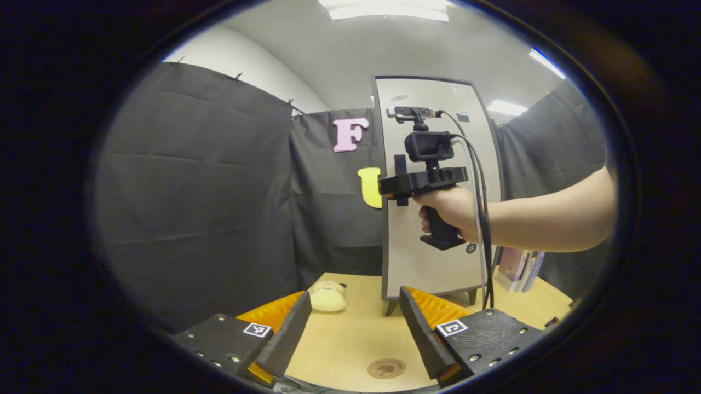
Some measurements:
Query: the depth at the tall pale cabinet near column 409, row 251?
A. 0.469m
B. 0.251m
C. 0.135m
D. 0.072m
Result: A.
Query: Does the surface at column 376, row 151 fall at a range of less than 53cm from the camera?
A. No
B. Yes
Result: A.
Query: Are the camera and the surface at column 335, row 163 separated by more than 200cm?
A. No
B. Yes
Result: A.
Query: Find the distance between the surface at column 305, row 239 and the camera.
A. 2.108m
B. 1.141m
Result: B.
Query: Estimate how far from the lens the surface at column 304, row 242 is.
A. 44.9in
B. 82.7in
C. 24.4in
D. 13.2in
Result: A.
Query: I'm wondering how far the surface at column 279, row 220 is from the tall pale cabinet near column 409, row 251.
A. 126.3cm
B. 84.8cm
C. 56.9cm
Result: B.
